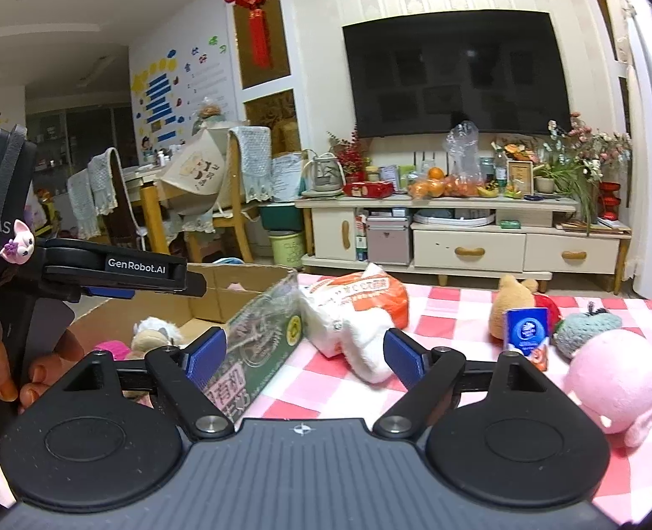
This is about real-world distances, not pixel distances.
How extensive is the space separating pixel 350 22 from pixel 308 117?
0.630 metres

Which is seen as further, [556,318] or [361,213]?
[361,213]

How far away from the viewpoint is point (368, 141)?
1.592m

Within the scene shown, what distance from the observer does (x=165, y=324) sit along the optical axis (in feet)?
1.311

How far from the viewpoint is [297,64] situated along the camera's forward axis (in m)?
1.583

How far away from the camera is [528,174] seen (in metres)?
1.157

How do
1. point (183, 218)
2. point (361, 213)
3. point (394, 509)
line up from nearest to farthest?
point (394, 509) < point (361, 213) < point (183, 218)

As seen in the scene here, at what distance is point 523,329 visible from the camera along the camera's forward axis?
293mm

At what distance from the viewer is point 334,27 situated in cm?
141.1

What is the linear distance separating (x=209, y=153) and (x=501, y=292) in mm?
1478

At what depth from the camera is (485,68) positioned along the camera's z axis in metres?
1.144

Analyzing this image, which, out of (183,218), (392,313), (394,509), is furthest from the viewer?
(183,218)

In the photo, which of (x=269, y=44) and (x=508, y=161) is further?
(x=269, y=44)

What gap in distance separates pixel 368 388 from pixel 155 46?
3.093 meters

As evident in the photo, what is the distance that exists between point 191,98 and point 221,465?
256.5cm

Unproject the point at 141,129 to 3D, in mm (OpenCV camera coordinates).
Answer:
(-1727, -1278, 2420)

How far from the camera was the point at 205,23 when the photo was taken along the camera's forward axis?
172.5 cm

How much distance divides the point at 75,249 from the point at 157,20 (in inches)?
124.07

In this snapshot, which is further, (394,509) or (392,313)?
(392,313)

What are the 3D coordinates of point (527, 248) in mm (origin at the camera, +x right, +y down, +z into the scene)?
(860, -65, 1149)

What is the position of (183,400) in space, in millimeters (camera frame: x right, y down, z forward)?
(-33, 32, 64)

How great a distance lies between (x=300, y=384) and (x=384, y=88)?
1.513 m

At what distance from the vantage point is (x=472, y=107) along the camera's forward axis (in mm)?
1254
